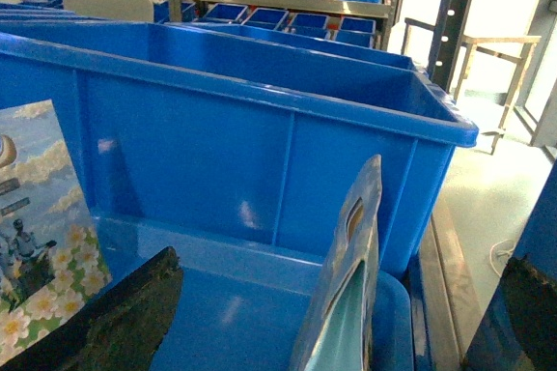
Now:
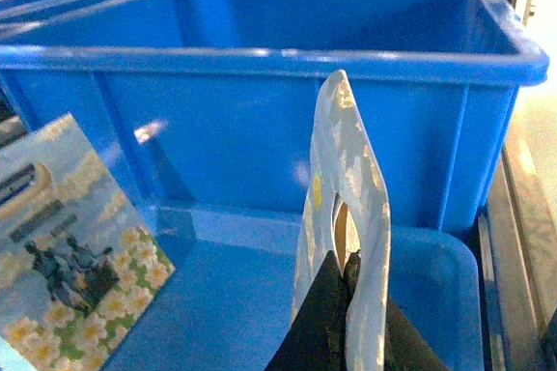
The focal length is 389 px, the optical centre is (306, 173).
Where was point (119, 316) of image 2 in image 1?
[45, 317]
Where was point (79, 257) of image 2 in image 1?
[21, 243]
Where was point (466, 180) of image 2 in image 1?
[406, 223]
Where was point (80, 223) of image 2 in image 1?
[31, 208]
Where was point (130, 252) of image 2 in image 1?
[73, 251]
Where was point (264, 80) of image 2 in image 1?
[244, 107]
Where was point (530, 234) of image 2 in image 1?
[452, 285]
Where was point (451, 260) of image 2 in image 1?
[386, 295]
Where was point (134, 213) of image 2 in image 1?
[86, 212]
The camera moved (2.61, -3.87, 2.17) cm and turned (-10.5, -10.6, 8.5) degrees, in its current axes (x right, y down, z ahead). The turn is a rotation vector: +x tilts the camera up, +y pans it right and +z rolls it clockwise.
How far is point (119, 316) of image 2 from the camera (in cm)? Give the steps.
Same point in image 1: (45, 317)
Lens distortion: small
With the camera's turn undone = (45, 317) rotated by (10.5, 10.6, -8.5) degrees = (164, 258)
Disparity in y = 258 - 316 = -58 px
Pixels from centre = 258 - 173 = 85 px
Depth = (focal length * move down - pixels from centre * move ahead) / disparity = (389 * (-3.87) - 85 * 2.17) / (-58) = (-1505.43 - 184.45) / (-58) = -1689.88 / (-58) = 29.1 cm
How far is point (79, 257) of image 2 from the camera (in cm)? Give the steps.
Same point in image 1: (21, 243)
Lens distortion: small
With the camera's turn undone = (21, 243) rotated by (10.5, 10.6, -8.5) degrees = (131, 199)
Disparity in y = 199 - 257 = -58 px
Pixels from centre = 199 - 173 = 26 px
Depth = (focal length * move down - pixels from centre * move ahead) / disparity = (389 * (-3.87) - 26 * 2.17) / (-58) = (-1505.43 - 56.42) / (-58) = -1561.85 / (-58) = 26.9 cm
